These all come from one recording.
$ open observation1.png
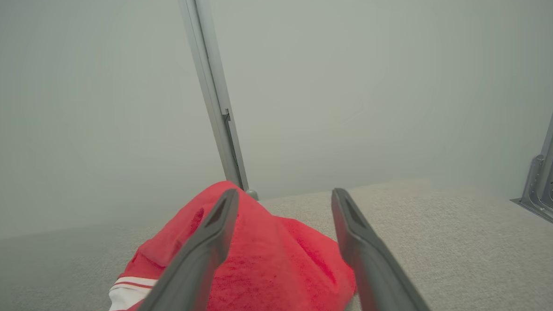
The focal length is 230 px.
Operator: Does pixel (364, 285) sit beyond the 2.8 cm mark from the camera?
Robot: yes
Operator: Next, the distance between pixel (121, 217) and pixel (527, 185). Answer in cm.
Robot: 139.3 cm
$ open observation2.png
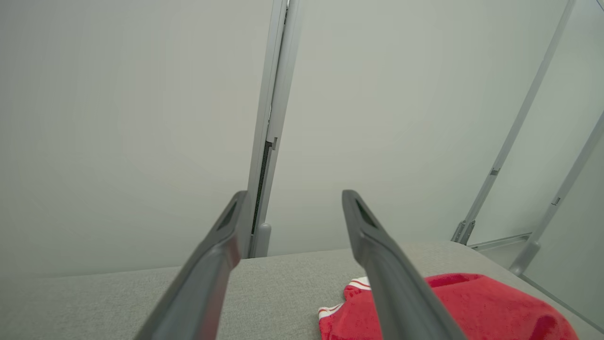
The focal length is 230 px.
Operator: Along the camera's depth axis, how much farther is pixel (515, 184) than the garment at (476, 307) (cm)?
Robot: 94.0 cm
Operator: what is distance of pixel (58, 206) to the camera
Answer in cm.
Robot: 47.1 cm
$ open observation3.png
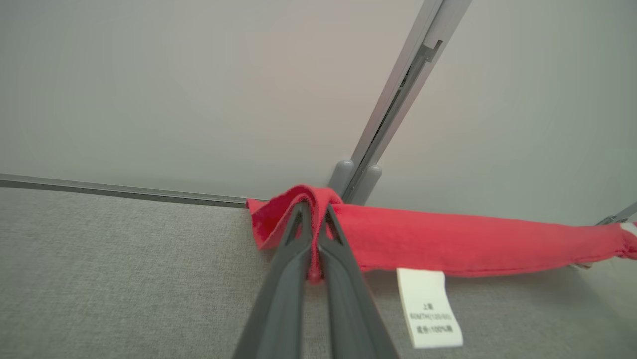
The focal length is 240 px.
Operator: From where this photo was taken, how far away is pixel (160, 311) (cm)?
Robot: 14.4 cm
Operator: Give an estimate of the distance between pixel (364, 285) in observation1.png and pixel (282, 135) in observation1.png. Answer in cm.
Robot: 63.5 cm
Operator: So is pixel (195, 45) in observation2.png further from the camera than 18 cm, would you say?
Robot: yes
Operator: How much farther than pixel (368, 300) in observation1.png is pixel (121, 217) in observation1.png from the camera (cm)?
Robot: 71.0 cm
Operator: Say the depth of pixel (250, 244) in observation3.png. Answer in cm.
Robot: 19.7 cm
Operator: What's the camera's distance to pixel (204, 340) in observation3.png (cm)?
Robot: 13.9 cm
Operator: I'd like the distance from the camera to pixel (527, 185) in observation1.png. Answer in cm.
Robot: 73.7 cm
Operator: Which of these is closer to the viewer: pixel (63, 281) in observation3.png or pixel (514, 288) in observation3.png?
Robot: pixel (63, 281) in observation3.png
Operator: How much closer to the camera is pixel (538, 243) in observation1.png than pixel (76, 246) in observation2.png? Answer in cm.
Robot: 28.1 cm
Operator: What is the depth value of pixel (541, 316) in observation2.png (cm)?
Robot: 18.9 cm
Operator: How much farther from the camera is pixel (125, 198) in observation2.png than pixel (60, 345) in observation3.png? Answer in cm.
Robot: 39.9 cm
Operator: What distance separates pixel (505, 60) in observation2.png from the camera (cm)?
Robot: 79.0 cm
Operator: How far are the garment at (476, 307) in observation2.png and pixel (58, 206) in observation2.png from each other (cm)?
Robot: 73.7 cm
